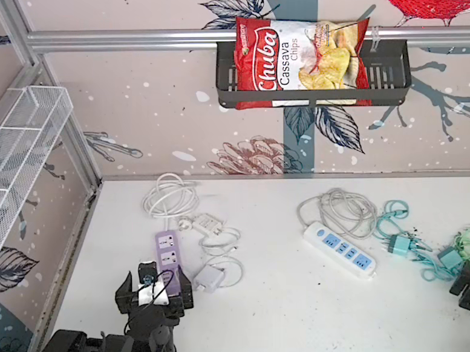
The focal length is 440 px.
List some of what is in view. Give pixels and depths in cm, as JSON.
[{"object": "white purple strip cord", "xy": [175, 198], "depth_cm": 118.7}, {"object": "white charger adapter", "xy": [208, 221], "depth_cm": 111.1}]
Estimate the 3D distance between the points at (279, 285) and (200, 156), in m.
0.46
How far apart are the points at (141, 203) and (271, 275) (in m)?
0.42
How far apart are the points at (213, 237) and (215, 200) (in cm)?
13.8
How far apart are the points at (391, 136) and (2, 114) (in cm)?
92.1
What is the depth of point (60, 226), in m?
1.15
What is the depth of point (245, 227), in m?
1.12
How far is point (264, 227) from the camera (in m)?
1.12
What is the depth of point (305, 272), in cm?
104.1
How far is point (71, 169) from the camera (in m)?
1.20
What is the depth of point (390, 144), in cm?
123.5
